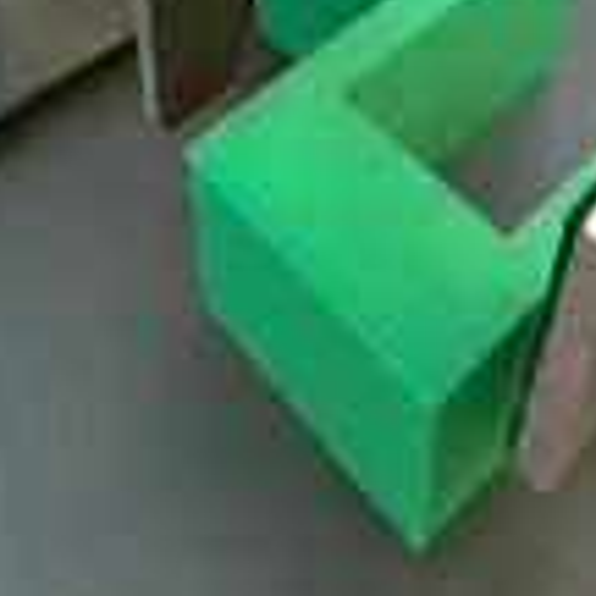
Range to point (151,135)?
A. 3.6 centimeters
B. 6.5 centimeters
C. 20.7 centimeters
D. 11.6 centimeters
C

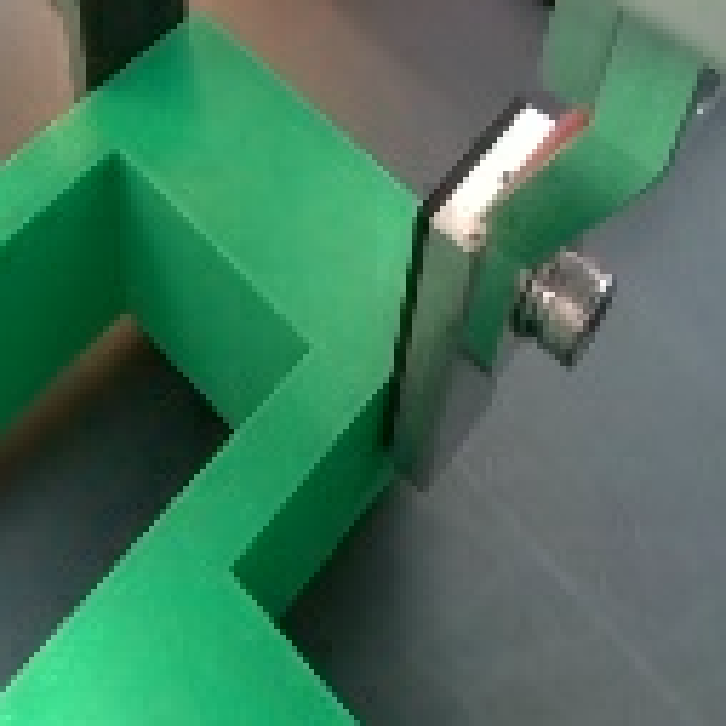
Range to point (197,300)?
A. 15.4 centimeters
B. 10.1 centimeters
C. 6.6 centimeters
A

